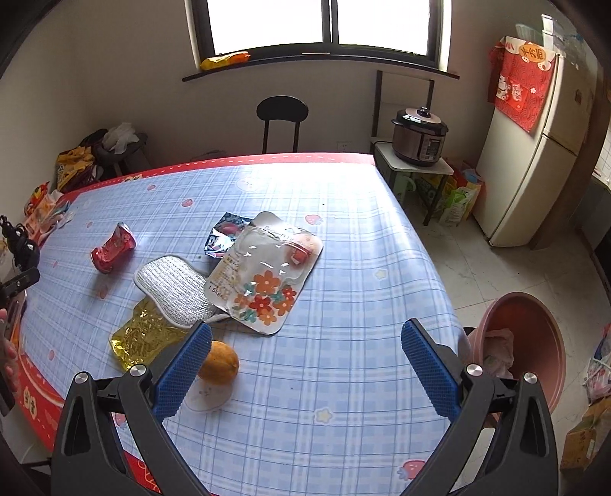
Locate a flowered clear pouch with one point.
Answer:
(264, 275)

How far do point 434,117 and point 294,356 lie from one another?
1.21m

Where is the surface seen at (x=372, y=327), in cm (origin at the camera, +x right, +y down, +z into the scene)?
(8.1, 8.7, 25.9)

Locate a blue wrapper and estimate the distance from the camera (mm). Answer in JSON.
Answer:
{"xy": [223, 235], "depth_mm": 341}

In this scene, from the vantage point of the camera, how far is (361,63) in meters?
0.91

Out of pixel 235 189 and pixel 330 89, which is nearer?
pixel 235 189

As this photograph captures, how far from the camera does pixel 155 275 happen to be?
11.32 inches

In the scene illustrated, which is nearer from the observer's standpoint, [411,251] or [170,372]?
[170,372]

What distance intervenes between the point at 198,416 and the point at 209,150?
143.1 centimetres

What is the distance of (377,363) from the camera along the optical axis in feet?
0.76

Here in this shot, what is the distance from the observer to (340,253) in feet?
1.10

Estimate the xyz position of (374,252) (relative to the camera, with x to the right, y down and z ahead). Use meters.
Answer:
(0.102, -0.002, 0.327)

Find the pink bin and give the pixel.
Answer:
(535, 343)

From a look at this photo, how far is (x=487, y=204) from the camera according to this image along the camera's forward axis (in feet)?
3.91

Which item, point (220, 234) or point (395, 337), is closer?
point (395, 337)

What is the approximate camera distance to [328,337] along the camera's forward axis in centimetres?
26.1

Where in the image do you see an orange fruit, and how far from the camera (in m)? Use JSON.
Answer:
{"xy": [220, 361], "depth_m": 0.206}

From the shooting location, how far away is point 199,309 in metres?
0.26

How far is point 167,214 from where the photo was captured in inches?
16.84

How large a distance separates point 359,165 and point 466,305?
101.2cm

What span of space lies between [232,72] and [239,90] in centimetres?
12.1
